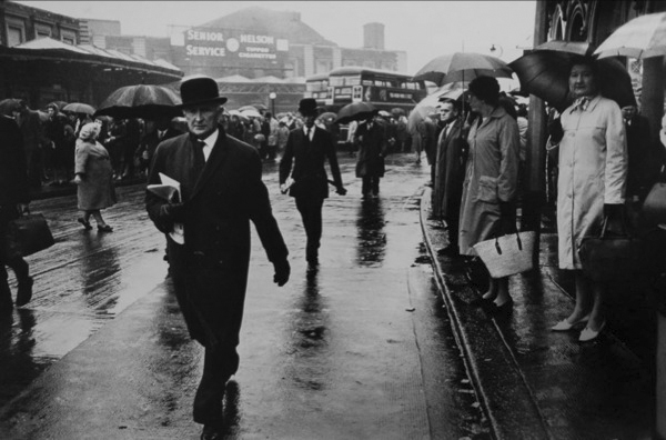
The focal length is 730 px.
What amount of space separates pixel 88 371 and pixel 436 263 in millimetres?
4498

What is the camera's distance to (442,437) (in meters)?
4.05

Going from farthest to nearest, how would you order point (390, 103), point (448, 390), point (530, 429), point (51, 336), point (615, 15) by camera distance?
point (390, 103) > point (615, 15) > point (51, 336) > point (448, 390) > point (530, 429)

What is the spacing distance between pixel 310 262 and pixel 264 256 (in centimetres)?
95

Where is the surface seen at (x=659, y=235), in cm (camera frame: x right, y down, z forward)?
(153, 7, 343)

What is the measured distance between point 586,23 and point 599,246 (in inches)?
210

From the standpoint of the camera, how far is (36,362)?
213 inches

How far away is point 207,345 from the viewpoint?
4020 millimetres

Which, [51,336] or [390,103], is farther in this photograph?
[390,103]

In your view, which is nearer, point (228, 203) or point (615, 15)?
point (228, 203)

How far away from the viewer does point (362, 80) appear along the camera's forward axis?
3731 cm

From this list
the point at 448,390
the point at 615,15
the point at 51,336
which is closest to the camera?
the point at 448,390

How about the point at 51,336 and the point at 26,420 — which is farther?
the point at 51,336

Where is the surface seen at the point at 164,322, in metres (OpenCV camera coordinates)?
(-1.45, 0.89, 6.31)

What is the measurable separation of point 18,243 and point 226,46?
72793 millimetres

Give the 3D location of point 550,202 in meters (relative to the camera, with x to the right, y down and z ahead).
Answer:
(3.48, -0.28, 11.75)

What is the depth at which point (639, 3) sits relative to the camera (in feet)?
23.4

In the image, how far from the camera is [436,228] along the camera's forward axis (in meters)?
11.3

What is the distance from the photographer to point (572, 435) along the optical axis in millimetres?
3752

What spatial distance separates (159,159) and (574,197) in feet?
9.48

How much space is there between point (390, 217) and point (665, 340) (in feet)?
32.9

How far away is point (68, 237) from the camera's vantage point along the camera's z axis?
1119 centimetres

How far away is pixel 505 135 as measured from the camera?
237 inches
